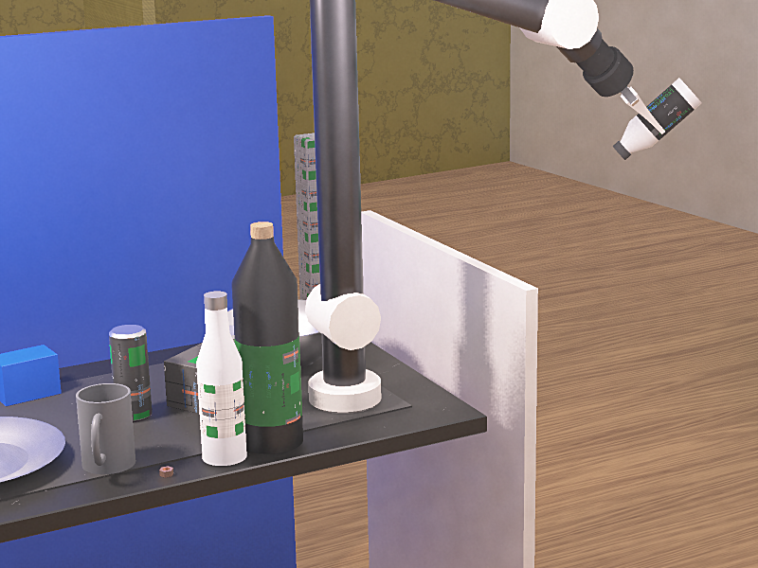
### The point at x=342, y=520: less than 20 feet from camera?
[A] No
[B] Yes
B

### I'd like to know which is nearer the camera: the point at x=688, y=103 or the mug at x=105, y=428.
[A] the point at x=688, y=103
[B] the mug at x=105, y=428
B

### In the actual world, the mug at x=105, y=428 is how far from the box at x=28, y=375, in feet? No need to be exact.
1 foot

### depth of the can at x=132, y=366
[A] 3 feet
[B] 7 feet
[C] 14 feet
B

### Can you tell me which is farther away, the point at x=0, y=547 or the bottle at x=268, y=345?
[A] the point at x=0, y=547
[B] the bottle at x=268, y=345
A

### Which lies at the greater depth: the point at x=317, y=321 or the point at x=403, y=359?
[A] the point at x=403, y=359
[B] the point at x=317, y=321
A

